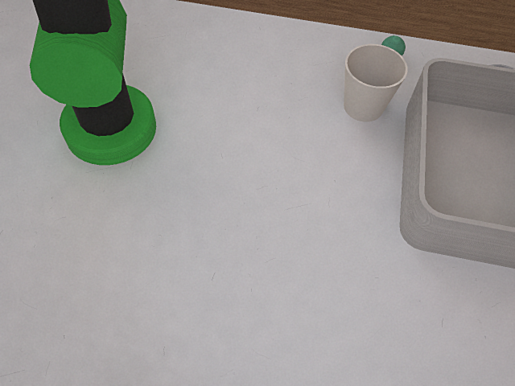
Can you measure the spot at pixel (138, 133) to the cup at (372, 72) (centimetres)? 36.4
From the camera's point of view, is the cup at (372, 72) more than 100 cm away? No.
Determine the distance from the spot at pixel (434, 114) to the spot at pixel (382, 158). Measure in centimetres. 12.4
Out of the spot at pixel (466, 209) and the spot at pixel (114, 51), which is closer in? spot at pixel (114, 51)
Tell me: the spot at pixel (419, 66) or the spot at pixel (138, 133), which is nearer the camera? spot at pixel (138, 133)
